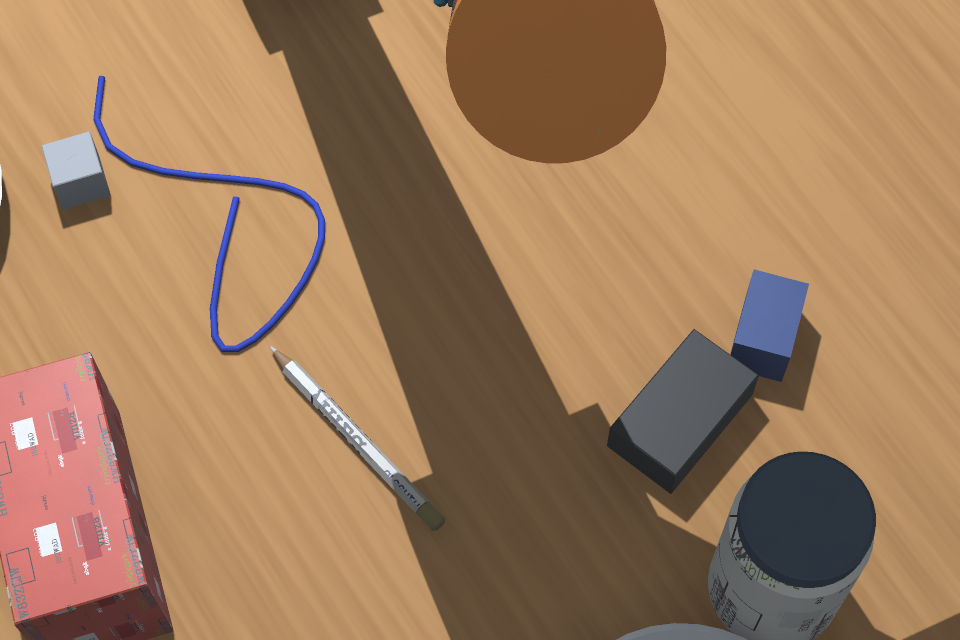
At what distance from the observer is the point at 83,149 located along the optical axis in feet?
3.223

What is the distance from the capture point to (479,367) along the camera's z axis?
0.958 metres

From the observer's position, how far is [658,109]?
1.022 m

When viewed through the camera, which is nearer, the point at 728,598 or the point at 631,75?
the point at 631,75

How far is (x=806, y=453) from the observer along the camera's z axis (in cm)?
81.8

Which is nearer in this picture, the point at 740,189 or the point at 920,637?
the point at 920,637

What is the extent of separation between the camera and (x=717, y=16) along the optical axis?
3.438ft

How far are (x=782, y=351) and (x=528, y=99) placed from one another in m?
0.426

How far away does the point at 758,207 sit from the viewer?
99.7 centimetres

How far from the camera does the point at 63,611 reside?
2.710ft

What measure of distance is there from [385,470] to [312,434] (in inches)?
1.77

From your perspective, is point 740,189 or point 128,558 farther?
point 740,189

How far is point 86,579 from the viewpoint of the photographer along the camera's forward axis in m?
0.830

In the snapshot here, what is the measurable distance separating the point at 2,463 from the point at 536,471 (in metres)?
0.261

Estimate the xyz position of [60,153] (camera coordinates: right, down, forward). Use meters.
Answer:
(-0.222, -0.088, 0.982)

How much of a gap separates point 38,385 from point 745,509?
0.333 metres

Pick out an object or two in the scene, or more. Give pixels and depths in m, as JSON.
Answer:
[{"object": "block", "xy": [769, 324], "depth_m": 0.933}, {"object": "cube", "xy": [75, 170], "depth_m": 0.977}]

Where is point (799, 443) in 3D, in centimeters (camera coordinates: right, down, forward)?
(16.2, 6.3, 94.0)
